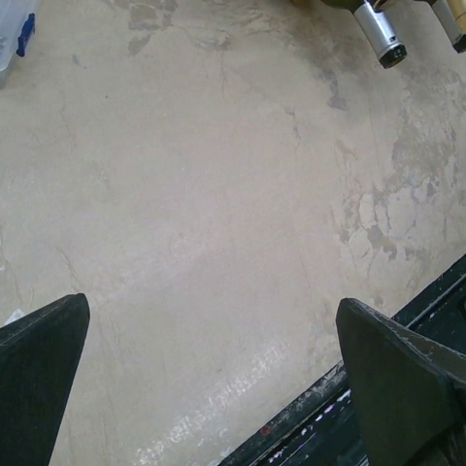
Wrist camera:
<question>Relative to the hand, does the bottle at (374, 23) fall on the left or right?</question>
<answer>Right.</answer>
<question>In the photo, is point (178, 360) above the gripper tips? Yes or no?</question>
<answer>No.</answer>
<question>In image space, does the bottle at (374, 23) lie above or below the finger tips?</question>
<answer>Above.</answer>
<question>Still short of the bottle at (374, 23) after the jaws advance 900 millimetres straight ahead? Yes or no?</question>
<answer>No.</answer>
